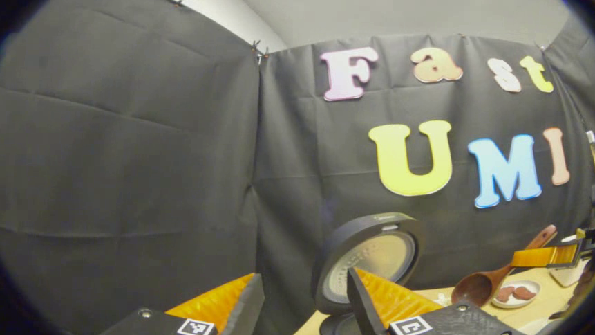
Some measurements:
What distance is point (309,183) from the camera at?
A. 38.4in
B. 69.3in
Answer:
A.
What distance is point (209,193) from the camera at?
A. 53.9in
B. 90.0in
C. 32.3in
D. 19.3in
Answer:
C.
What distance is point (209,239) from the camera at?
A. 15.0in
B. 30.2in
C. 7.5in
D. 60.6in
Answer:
B.
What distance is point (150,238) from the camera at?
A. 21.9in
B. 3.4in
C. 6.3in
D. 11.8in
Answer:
A.
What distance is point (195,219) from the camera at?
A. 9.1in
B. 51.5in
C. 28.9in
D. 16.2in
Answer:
C.
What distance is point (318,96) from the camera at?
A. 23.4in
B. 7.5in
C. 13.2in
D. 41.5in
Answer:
D.
